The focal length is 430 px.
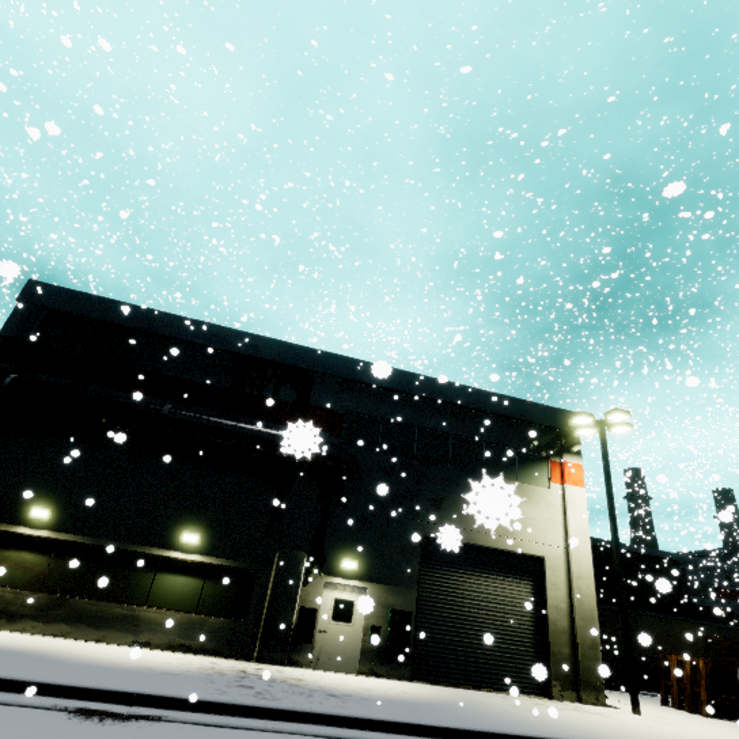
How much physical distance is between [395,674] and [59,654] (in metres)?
9.41

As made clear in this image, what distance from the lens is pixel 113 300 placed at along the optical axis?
54.7 feet

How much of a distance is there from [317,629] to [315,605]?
0.71 m

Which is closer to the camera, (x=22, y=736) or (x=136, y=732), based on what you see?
(x=22, y=736)

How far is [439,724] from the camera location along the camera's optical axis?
775 cm

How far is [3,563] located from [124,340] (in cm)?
791

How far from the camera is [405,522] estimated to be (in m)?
15.7

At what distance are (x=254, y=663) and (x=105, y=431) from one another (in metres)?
8.89

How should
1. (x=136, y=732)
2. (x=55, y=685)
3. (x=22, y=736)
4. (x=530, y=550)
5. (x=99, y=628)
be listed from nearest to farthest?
(x=22, y=736) → (x=136, y=732) → (x=55, y=685) → (x=99, y=628) → (x=530, y=550)

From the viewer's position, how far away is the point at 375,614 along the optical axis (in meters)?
14.1

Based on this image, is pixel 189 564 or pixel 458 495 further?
pixel 458 495

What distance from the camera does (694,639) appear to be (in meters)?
23.2

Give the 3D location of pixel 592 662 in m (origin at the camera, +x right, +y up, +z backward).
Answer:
(7.88, -10.39, -14.84)

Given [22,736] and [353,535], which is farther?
[353,535]

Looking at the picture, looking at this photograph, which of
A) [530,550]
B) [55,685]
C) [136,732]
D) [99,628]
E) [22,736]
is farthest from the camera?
[530,550]

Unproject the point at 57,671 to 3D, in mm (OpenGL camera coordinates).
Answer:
(-5573, -5453, -7522)

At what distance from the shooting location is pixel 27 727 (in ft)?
18.1

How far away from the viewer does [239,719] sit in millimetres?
6977

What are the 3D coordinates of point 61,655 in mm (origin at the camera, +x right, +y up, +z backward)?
(-6555, -6152, -8980)

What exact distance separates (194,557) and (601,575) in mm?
29618

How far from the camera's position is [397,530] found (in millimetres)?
15522

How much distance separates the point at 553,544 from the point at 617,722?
624 centimetres

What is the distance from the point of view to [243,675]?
31.9 feet
